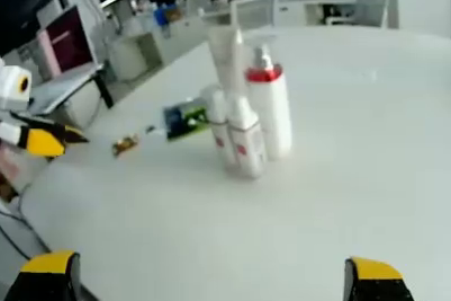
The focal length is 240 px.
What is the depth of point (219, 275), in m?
0.216
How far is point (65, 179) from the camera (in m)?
0.457
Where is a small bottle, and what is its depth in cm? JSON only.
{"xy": [244, 129], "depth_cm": 25.8}
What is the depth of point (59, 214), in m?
0.368
